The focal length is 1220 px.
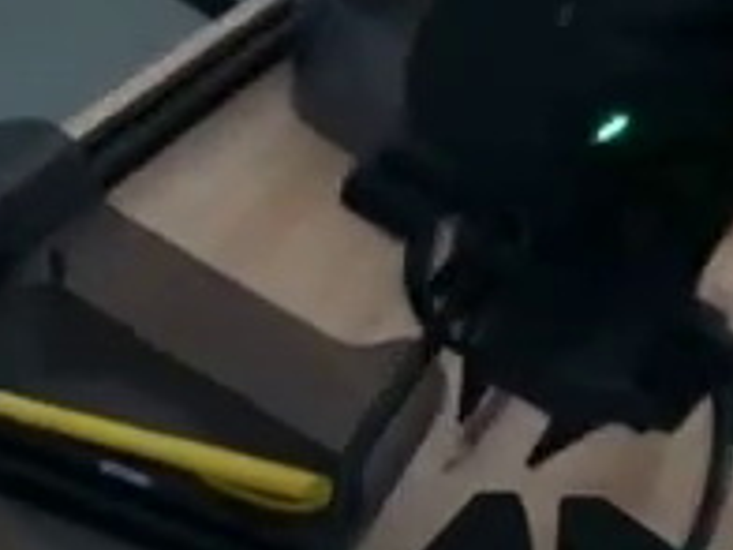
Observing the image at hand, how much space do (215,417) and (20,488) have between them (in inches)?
3.16

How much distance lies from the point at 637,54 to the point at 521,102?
0.030 meters

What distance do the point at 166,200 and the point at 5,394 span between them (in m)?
0.126

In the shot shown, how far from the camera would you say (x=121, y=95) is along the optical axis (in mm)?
581

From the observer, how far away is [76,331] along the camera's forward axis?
497 millimetres

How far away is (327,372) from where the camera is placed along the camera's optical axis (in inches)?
18.20

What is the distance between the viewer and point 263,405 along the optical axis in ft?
1.605

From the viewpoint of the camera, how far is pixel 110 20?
191.9cm

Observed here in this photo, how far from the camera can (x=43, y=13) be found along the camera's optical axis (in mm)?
1898

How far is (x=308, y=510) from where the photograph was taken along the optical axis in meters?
0.458

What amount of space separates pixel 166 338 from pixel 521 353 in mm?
195

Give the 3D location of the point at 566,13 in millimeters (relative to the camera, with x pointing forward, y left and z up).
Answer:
(280, -46, 60)

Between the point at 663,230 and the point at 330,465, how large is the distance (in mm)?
188

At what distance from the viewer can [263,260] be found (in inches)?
21.50

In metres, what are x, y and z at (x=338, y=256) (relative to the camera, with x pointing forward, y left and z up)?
(0.556, 0.012, 0.008)

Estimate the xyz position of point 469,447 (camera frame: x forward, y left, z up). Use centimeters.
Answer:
(50.4, -4.4, -7.3)

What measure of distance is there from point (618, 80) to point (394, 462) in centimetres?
18.8

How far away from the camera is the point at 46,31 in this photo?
1865mm
